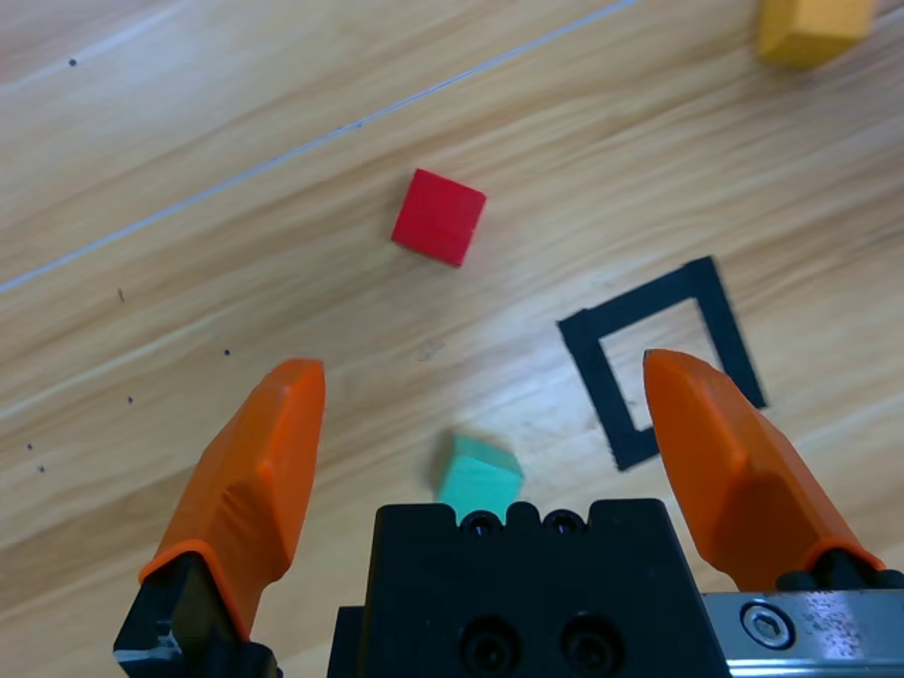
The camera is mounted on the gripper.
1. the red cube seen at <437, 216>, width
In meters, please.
roughly 0.041 m
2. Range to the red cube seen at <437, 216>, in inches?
roughly 11.3 in
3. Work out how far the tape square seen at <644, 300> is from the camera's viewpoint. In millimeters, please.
roughly 335 mm
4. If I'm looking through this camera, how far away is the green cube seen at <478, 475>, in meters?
roughly 0.302 m
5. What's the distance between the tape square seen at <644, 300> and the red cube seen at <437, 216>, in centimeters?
roughly 13.8 cm
